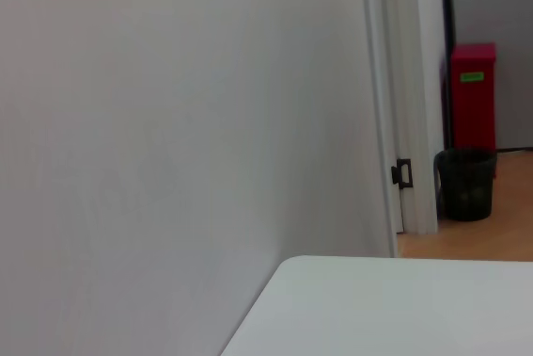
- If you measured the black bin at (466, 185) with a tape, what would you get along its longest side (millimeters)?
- 311 mm.
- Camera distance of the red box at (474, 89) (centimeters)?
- 265.4 cm.
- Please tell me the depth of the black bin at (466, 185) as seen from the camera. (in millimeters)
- 2372 mm.
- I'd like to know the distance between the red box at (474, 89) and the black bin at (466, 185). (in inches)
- 21.2 in.
